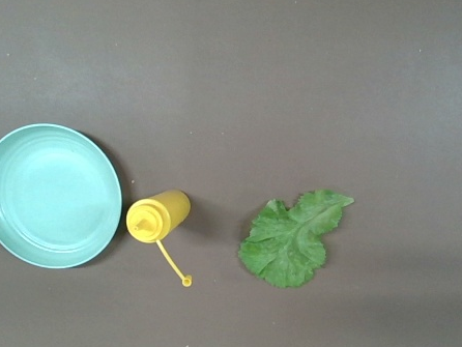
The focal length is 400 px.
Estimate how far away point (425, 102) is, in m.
0.52
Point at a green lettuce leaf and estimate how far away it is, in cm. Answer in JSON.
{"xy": [283, 251], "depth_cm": 55.8}
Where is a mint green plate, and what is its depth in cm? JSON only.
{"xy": [48, 183], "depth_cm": 55.9}
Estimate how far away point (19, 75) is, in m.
0.54
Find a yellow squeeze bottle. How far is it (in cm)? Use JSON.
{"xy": [156, 214], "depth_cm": 41.4}
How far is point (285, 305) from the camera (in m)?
0.58
